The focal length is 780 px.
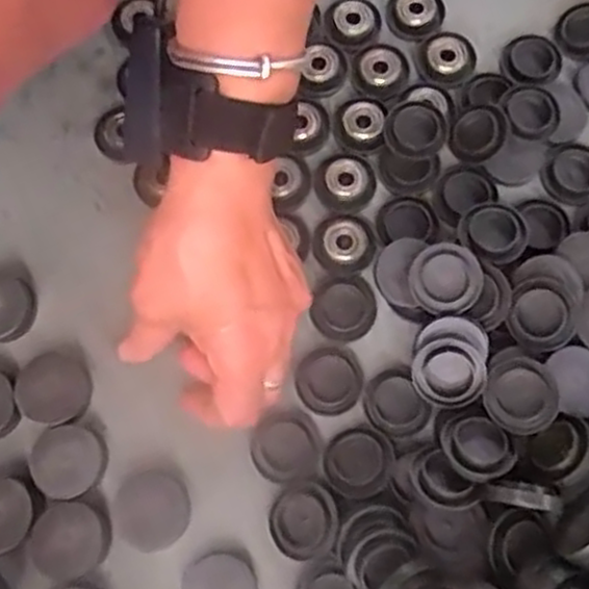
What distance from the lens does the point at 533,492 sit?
33.7 cm

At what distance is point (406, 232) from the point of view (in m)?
0.400

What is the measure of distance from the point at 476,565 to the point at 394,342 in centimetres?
10.7

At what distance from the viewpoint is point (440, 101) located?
41.2 centimetres

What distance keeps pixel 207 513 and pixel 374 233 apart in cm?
15.9

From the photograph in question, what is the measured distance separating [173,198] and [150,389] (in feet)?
0.355

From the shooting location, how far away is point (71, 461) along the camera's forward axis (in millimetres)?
367

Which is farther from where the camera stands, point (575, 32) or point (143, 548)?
point (575, 32)

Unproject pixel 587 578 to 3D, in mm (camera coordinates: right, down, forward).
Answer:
(119, 115, 326)

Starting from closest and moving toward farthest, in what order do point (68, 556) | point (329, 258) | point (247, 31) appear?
point (247, 31)
point (68, 556)
point (329, 258)

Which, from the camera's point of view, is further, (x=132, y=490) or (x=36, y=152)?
(x=36, y=152)

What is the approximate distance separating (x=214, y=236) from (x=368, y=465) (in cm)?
12.9

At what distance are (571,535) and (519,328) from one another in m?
0.093

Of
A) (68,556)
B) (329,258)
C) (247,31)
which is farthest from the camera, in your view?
(329,258)

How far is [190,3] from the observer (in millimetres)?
298

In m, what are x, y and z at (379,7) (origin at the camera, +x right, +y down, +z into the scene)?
(0.048, -0.163, 0.435)

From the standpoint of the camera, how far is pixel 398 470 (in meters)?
0.371

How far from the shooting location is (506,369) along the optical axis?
364 mm

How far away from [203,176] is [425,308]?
0.416ft

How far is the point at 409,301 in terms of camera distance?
37.8 centimetres

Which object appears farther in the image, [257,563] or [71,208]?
[71,208]

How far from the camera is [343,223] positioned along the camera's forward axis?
1.290ft

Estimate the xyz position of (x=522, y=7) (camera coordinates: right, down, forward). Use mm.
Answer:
(130, -163, 434)
